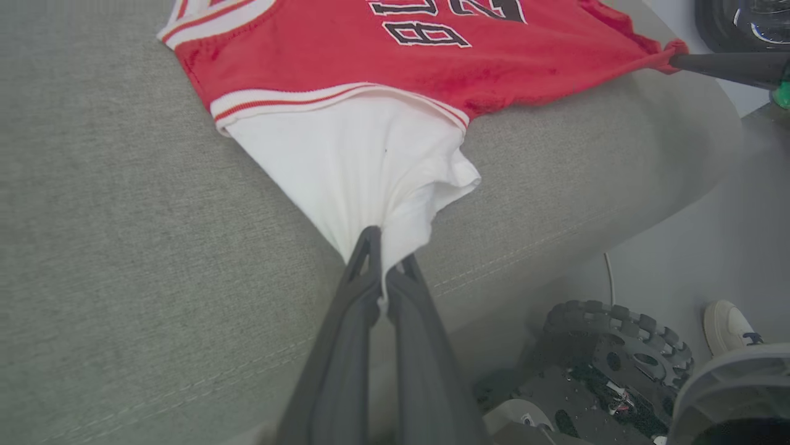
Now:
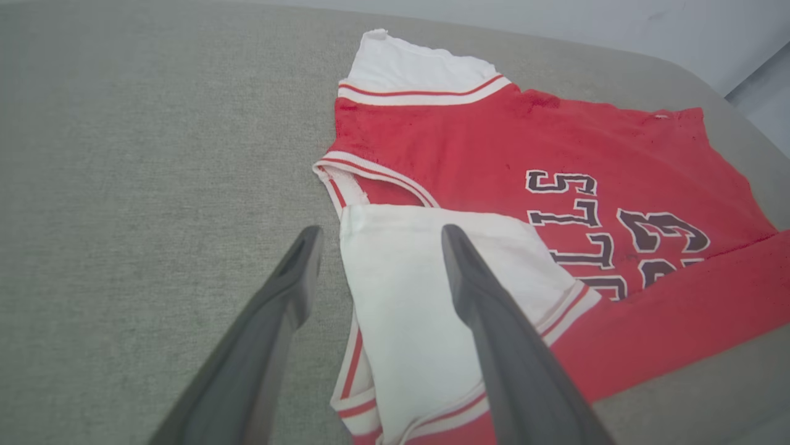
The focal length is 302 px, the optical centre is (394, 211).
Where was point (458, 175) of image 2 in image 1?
[335, 15]
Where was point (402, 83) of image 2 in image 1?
out of view
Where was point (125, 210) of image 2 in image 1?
out of view
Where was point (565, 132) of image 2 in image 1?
out of view
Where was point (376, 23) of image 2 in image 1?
out of view
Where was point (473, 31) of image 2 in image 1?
out of view
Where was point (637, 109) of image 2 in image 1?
out of view
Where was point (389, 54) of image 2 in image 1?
out of view
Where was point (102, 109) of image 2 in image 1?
out of view
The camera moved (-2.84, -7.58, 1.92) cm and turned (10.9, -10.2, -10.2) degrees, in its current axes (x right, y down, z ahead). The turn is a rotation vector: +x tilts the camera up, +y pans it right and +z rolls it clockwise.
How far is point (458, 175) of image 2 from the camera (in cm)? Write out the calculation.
Same point in image 1: (335, 15)
Lens distortion: small
Corrected for the turn = (335, 15) rotated by (-10.9, 10.2, 10.2) degrees = (419, 88)
Shift in y = 88 - 175 = -87 px
Pixels from centre = 88 - 211 = -123 px
Depth = (focal length · move down - pixels from centre · move ahead) / shift = (302 · (-7.58) - (-123) · 1.92) / (-87) = (-2289.16 - (-236.16)) / (-87) = -2053 / (-87) = 23.6 cm
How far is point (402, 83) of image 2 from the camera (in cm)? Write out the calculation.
Same point in image 1: out of view, so can't triangulate
Estimated depth ≈ 27.7 cm
